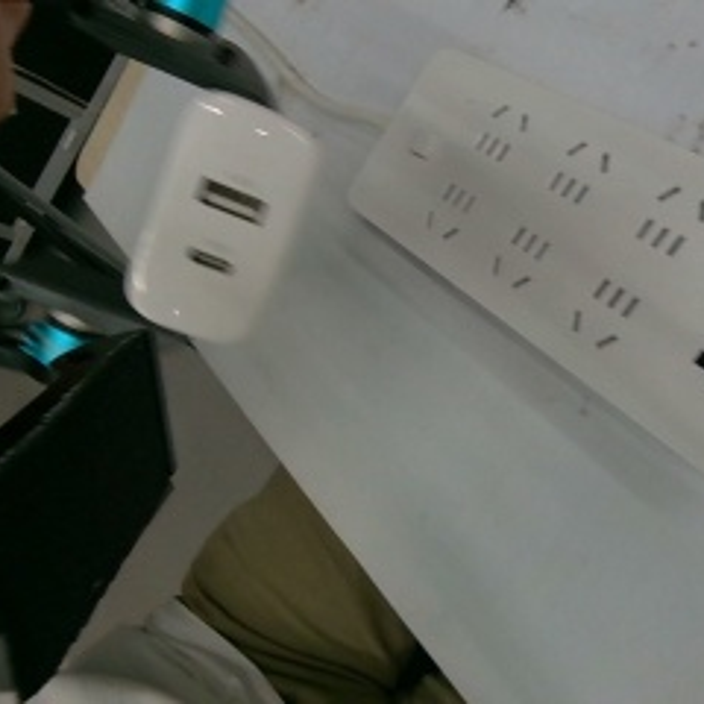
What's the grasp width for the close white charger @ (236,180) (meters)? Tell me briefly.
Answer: Probably around 0.027 m.
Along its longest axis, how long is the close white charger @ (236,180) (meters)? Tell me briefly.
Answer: Around 0.047 m, longest side.
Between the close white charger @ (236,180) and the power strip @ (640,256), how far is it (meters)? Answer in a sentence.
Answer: That's roughly 0.151 m.
